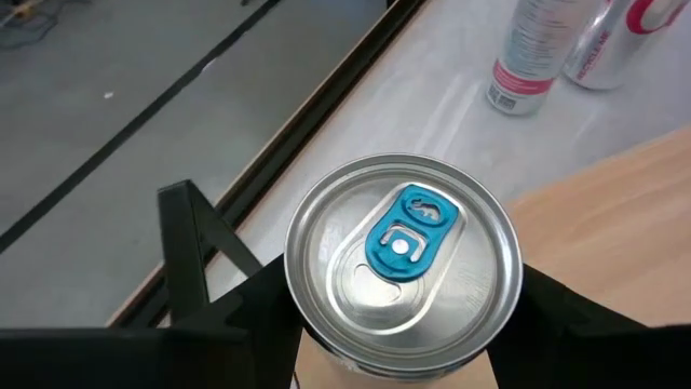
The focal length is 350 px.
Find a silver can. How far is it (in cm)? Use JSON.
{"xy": [547, 21], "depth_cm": 26.5}
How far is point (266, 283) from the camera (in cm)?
7.7
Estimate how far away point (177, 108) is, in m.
1.649
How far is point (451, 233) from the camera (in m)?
0.084
